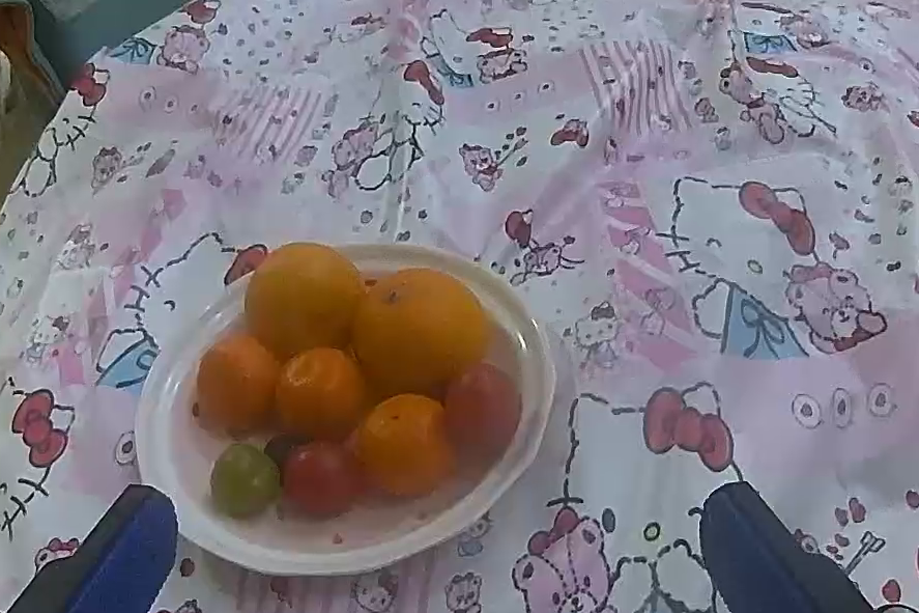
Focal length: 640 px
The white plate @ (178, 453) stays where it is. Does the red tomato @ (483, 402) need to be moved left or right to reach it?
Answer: Left
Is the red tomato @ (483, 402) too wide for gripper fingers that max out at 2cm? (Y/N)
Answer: Y
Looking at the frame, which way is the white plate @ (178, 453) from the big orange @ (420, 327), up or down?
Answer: Down
